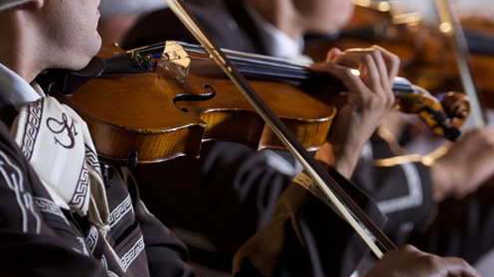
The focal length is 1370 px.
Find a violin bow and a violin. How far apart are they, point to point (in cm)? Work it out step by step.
Violin bow: at (450, 26), depth ≈ 233.1 cm
Violin: at (211, 104), depth ≈ 156.8 cm
Offset in the image plane ≈ 44.7 cm
Depth offset = 233.1 - 156.8 = 76.3 cm
Total distance = √(offset in the image plane² + depth offset²) = √(44.7² + 76.3²) = 88.4 cm
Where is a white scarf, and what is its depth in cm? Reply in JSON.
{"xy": [63, 158], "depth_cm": 136.4}
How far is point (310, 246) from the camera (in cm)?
158.1
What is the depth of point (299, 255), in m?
1.584
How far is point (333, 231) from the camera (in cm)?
158.1
